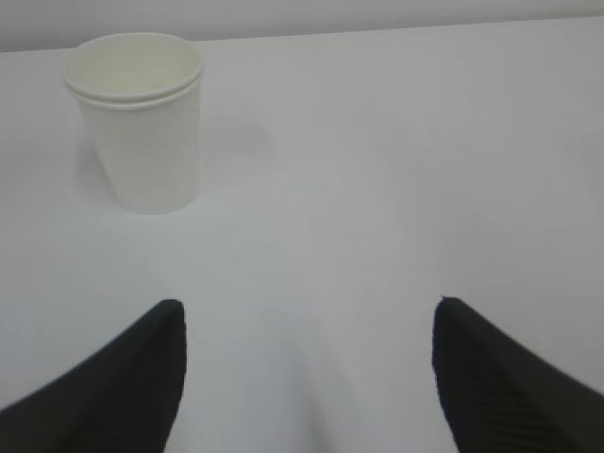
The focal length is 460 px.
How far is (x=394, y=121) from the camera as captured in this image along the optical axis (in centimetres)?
38.7

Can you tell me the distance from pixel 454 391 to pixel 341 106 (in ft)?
1.055

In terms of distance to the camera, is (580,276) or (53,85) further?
(53,85)

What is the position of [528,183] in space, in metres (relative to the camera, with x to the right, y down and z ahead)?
(0.163, -0.020, 0.335)

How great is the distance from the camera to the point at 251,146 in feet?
1.139

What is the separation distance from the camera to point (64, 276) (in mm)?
248

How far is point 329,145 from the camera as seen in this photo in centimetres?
35.5

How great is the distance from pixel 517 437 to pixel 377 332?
6.29 inches

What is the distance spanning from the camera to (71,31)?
0.457 m

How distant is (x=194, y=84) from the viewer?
0.801ft

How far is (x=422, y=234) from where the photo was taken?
0.290 m

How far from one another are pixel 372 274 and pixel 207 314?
0.093 metres

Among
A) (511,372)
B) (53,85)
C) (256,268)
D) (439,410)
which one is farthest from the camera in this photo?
(53,85)

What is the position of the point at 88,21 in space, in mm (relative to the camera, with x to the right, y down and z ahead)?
(-207, -184, 454)

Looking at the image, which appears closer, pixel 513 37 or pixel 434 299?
pixel 434 299

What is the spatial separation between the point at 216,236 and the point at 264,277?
0.141 feet

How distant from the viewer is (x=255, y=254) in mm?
269

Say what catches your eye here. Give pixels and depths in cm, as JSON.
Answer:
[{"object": "paper cup", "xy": [140, 124], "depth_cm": 23.5}]
